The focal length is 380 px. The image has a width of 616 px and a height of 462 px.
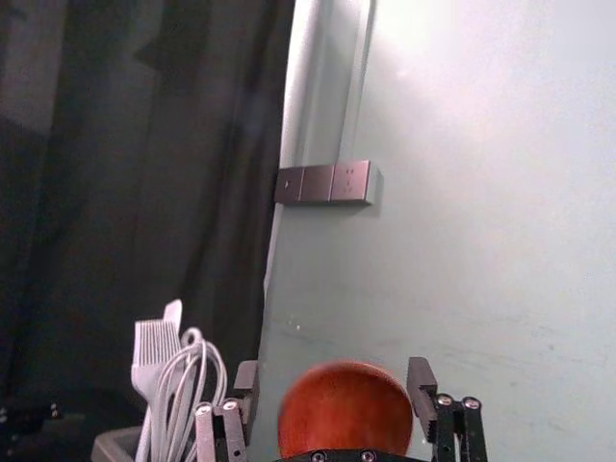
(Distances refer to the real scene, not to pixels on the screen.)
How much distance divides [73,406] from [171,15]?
32.59 inches

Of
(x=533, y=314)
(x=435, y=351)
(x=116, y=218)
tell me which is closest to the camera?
(x=533, y=314)

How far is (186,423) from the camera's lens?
0.266m

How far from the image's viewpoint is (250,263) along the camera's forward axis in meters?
0.955

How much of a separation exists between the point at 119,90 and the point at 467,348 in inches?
33.06

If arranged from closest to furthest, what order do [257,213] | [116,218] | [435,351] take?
[435,351] → [116,218] → [257,213]

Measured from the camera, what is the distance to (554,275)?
1.939 feet

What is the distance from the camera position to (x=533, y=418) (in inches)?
22.78

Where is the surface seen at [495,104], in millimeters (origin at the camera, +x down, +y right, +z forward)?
(-236, 348, 697)

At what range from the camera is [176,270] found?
0.854 metres

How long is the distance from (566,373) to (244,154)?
790 mm

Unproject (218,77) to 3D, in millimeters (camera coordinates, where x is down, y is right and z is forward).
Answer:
(-375, -217, 916)

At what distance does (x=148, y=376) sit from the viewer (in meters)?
0.266

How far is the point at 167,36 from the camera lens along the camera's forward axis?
841 millimetres

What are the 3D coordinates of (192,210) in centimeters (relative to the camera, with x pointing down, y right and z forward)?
(-5.0, -26.5, 87.7)

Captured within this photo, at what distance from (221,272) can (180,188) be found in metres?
0.221

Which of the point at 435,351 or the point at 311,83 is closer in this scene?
the point at 435,351

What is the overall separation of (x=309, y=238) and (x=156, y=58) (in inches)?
20.74

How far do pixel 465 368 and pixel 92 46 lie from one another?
93.0cm

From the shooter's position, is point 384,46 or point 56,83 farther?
point 384,46

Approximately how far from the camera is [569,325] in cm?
56.9

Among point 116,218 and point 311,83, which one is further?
point 311,83

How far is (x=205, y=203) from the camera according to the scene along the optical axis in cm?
89.2
